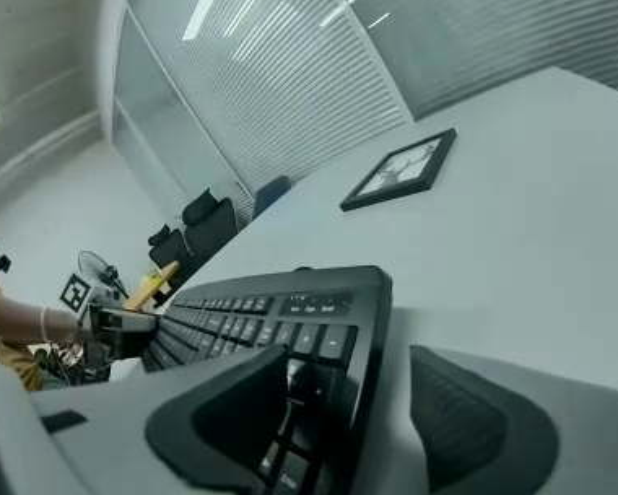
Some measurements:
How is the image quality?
The image is somewhat soft, with a cool greenish tint and wide-angle distortion.
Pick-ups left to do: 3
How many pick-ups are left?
There are 3 pick-ups left.
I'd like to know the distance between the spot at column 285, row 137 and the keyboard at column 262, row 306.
104.7 centimetres
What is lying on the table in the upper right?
A black picture frame
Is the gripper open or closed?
It is open.
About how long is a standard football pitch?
About 105 metres
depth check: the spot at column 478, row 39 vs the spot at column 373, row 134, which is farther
the spot at column 373, row 134
